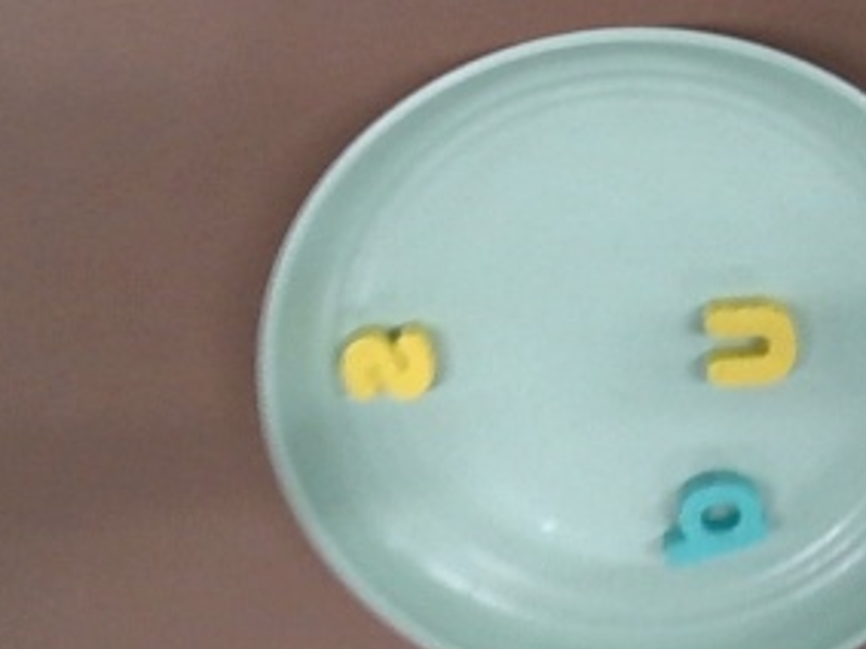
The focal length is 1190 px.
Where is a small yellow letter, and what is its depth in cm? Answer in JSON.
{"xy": [384, 362], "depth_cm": 32.3}
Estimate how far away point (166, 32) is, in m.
0.303
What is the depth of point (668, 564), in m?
0.352
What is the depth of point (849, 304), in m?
0.317
